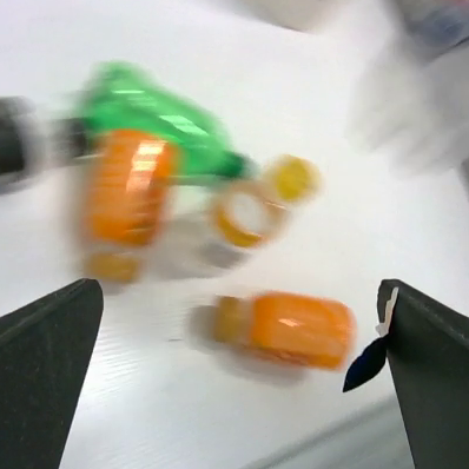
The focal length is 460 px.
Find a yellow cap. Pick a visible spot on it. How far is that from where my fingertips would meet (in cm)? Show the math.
Where the fingertips would meet: pixel (238, 289), depth: about 14.9 cm
Yellow cap: pixel (294, 176), depth: about 32.7 cm
Forward = object depth - fingertip depth = 32.7 - 14.9 = 17.8 cm
Right of the fingertips: about 3.2 cm
Down from the fingertips: about -6.1 cm
Straight-line distance = sqrt(forward^2 + right^2 + down^2) = sqrt(17.8^2 + 3.2^2 + (-6.1)^2) = 19.1 cm
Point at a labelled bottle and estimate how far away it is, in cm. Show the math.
Location: (246, 213)
Edges: (226, 183), (269, 239)
Span in pixels = sqrt((269 - 226)^2 + (239 - 183)^2) = 71 px
True span: about 5.7 cm
Depth = focal length * true span / span in pixels = 460 * 5.7 / 71 = 36.9 cm
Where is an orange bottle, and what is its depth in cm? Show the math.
Location: (283, 327)
Edges: (215, 315), (352, 338)
Span in pixels = sqrt((352 - 215)^2 + (338 - 315)^2) = 139 px
True span: about 11.8 cm
Depth = focal length * true span / span in pixels = 460 * 11.8 / 139 = 39.1 cm
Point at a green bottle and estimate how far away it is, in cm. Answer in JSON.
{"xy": [124, 99], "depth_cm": 39.2}
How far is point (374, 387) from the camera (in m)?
0.48
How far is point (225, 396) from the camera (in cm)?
38.9
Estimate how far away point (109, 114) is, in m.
0.39
